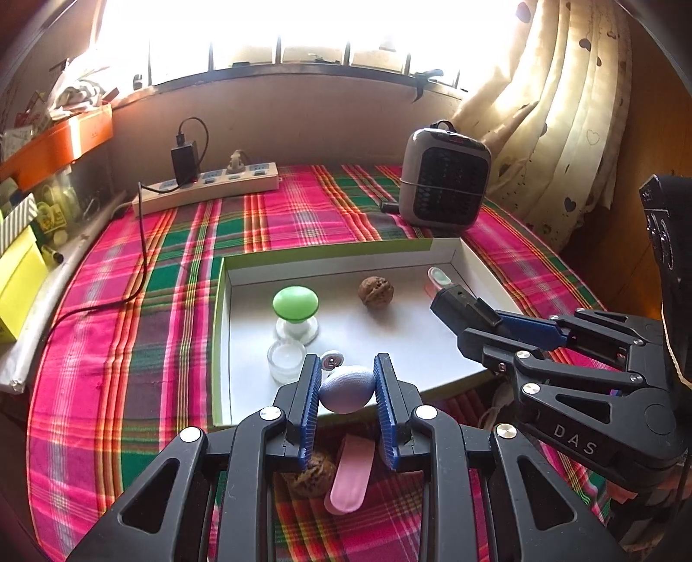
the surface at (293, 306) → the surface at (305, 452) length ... 13 centimetres
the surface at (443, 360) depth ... 20 centimetres
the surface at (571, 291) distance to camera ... 29 centimetres
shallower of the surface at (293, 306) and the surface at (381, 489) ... the surface at (381, 489)
